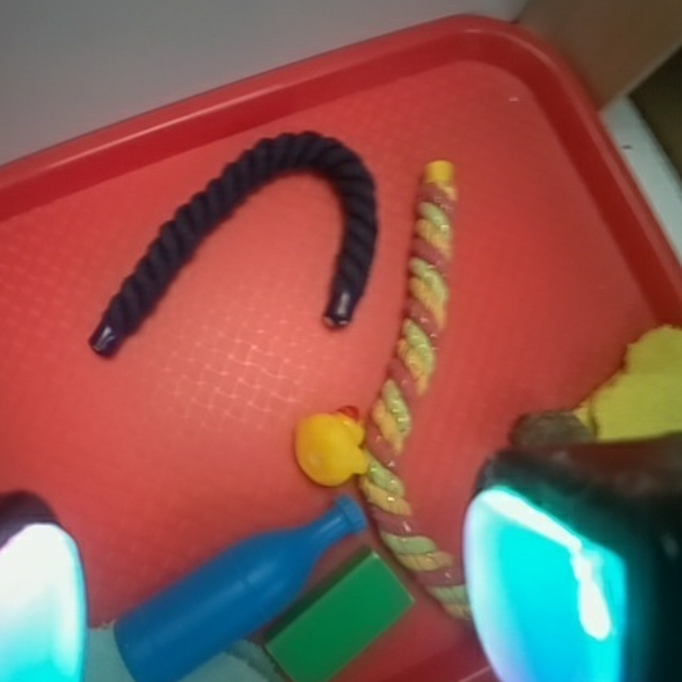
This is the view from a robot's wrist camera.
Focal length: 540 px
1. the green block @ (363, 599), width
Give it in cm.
3.2 cm
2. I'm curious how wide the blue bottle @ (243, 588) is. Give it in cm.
3.3 cm
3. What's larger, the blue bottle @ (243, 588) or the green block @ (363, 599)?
the blue bottle
